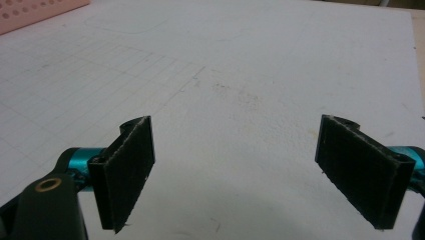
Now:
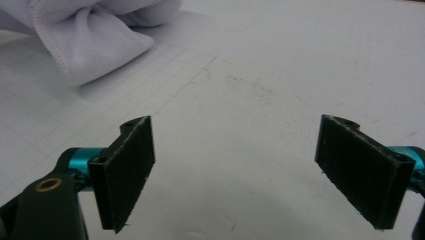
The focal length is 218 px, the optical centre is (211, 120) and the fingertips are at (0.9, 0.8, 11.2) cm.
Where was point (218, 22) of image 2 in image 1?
[207, 32]
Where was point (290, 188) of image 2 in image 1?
[273, 190]
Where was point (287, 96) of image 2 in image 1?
[272, 102]
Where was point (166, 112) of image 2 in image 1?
[156, 120]
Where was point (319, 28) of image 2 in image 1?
[304, 36]
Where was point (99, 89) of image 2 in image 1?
[92, 100]
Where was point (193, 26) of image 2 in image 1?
[184, 37]
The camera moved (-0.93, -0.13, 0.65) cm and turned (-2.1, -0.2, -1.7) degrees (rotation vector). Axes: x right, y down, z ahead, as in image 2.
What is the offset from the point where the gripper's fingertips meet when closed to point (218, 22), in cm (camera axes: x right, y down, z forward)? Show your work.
Match in image 1: (207, 32)
Lens distortion: small
Without the rotation = (207, 32) rotated by (2.1, 0.2, 1.7) degrees = (210, 22)
Disparity in x = 210 - 218 = -8 px, too small to triangulate
Depth by eye ≈ 29.0 cm
Right of the camera = (x - centre x) * depth / focal length = (218 - 211) * 29.0 / 218 = 0.9 cm
Down from the camera = (y - centre y) * depth / focal length = (22 - 120) * 29.0 / 218 = -13.0 cm
From the fingertips = (right, down, depth) - fingertips = (0.9, -13.0, 29.0) - (0.9, 0.8, 11.2) = (0.0, -13.8, 17.8) cm
Between the fingers? no
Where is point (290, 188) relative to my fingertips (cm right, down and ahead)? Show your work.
Match in image 1: (273, 190)
Lens distortion: small
Without the rotation = (273, 190) rotated by (2.1, 0.2, 1.7) degrees = (271, 183)
Disparity in x = 271 - 290 = -19 px
Pixels from centre = 271 - 211 = 60 px
Depth = (focal length * move right - pixels from centre * move ahead) / disparity = (218 * (-0.93) - 60 * 0.65) / (-19) = (-202.74 - 39) / (-19) = -241.74 / (-19) = 12.7 cm
Right of the camera = (x - centre x) * depth / focal length = (290 - 211) * 12.7 / 218 = 4.6 cm
Down from the camera = (y - centre y) * depth / focal length = (188 - 120) * 12.7 / 218 = 4.0 cm
From the fingertips = (right, down, depth) - fingertips = (4.6, 4.0, 12.7) - (0.9, 0.8, 11.2) = (3.7, 3.2, 1.5) cm
Between the fingers? no
